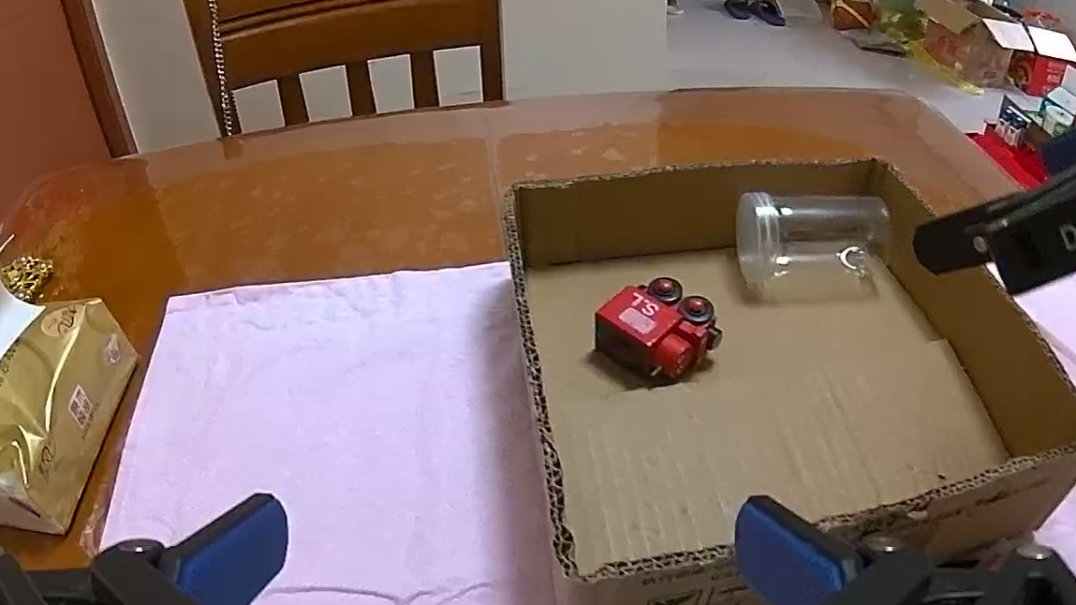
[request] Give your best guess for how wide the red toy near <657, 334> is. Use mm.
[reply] It's about 58 mm across.
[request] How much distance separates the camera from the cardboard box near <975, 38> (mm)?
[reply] It's 2375 mm away.
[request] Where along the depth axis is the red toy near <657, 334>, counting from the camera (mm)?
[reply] Its depth is about 340 mm.
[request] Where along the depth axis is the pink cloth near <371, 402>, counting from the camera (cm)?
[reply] About 36.9 cm from the camera.
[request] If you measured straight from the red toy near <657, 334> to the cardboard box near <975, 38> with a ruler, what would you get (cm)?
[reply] Around 313.2 cm.
